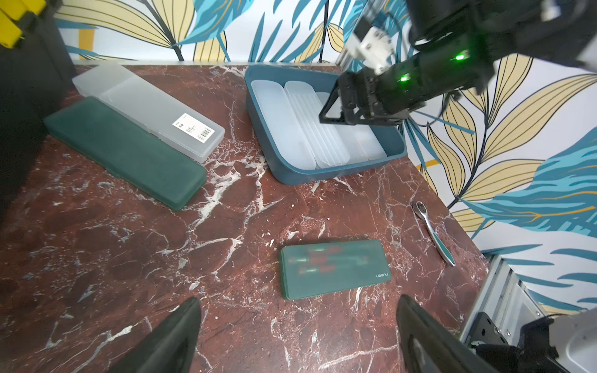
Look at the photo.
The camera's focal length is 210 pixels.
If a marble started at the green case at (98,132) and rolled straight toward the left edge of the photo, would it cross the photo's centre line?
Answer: No.
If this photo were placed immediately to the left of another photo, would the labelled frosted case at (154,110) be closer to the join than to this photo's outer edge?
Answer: No.
